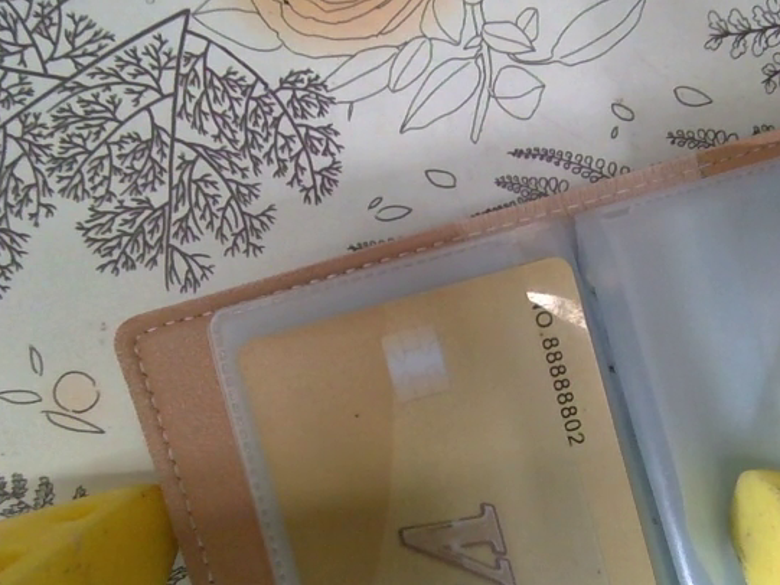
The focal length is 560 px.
Q: Move the jaws to point at the salmon-brown leather wallet @ 189,444: how far each way?
(A) right 4 cm, up 1 cm (B) left 4 cm, up 1 cm
A: (B) left 4 cm, up 1 cm
Q: What's the planar correction from the current tool axis to the thin tan card @ 449,473? [centimetres] A rough figure will do.
A: Left 0 cm, up 1 cm
